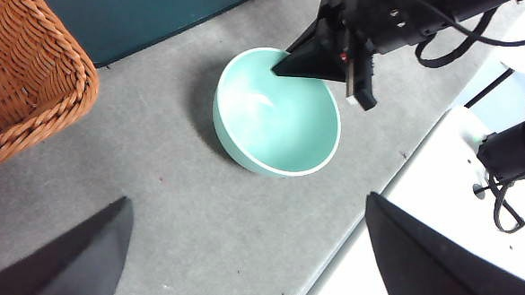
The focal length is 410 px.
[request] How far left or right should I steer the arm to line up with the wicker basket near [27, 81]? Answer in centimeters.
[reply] left: 17.0 centimeters
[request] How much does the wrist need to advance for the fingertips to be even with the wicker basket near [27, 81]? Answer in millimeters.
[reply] approx. 193 millimeters
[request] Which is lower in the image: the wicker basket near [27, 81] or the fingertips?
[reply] the fingertips
